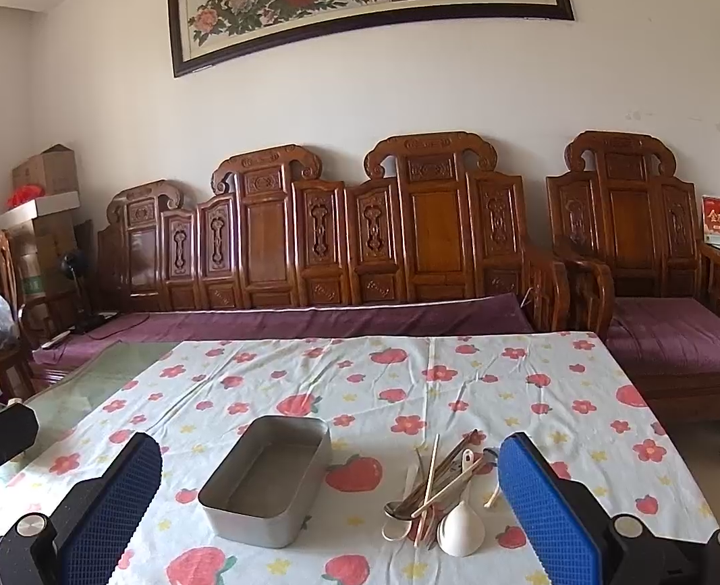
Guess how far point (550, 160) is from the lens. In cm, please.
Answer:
Maybe 148.4 cm.
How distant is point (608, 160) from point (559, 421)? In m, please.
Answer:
Looks like 1.267 m.
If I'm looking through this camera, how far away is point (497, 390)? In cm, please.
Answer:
About 70.7 cm.
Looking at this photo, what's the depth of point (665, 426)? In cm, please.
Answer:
Somewhere near 92.7 cm.
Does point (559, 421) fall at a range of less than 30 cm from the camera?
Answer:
no
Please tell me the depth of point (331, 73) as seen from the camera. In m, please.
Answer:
Estimated at 1.576 m.
